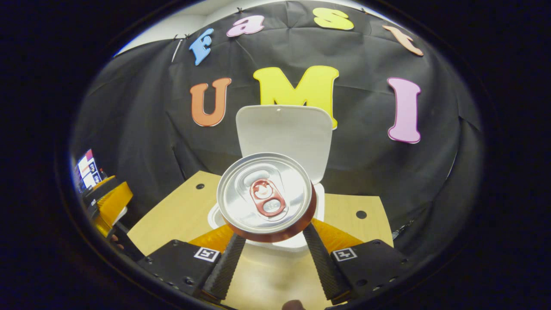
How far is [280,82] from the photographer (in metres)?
0.465

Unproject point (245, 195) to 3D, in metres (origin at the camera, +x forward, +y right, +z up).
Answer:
(0.088, -0.021, -0.027)

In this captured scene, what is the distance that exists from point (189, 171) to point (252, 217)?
1028 millimetres

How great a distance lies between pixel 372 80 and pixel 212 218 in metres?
0.677

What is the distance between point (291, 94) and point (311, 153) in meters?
0.346

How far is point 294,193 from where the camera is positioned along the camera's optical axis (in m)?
0.086

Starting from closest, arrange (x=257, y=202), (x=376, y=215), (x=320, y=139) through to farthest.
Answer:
(x=257, y=202)
(x=320, y=139)
(x=376, y=215)

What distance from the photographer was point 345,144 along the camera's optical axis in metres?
0.483

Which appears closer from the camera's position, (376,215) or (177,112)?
(376,215)

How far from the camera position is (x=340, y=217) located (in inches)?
18.93

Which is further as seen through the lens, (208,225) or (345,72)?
(208,225)

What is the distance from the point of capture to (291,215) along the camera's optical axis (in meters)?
0.080

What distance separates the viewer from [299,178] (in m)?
0.089

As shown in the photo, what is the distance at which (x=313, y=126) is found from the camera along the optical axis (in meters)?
0.226

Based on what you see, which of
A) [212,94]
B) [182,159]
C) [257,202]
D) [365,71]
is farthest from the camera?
[182,159]

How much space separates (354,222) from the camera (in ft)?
1.460

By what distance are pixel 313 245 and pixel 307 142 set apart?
0.649 ft

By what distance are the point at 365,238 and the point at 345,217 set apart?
0.494 ft

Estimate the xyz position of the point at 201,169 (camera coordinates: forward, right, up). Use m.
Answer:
(0.819, -0.501, -0.069)

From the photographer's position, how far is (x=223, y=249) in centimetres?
7.4

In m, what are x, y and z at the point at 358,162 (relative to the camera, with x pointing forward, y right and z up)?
(0.490, 0.332, -0.012)

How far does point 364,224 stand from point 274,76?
0.778m

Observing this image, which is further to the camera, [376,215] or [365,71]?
[376,215]
